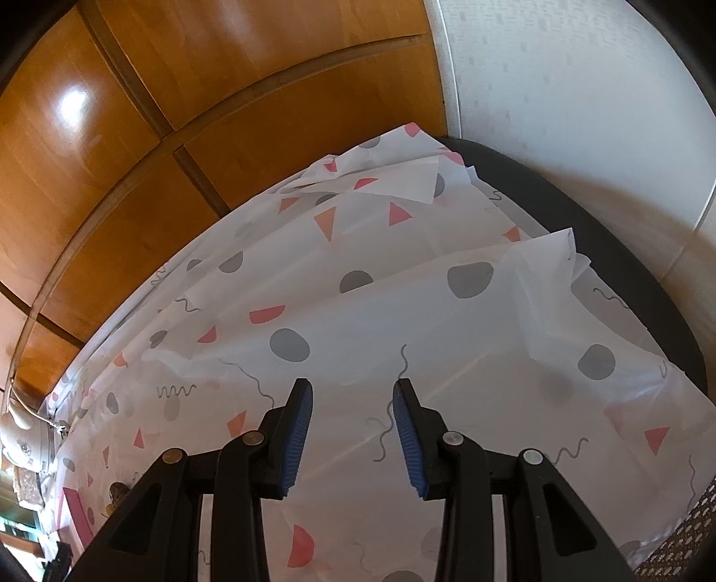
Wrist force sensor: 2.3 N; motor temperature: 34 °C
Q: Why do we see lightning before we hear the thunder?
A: Light travels much faster than sound, so the flash reaches us first.
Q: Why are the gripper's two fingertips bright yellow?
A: They're dark blue, not yellow.
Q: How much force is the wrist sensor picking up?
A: 2.3 N
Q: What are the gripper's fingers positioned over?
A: They are over a thin, crinkled white sheet printed with shapes and squiggles.
Q: By what amount is the spot at [285, 88] deeper than the spot at [352, 459]?
A: approximately 0.073 m
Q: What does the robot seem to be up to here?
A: Handling or spreading out a sheet
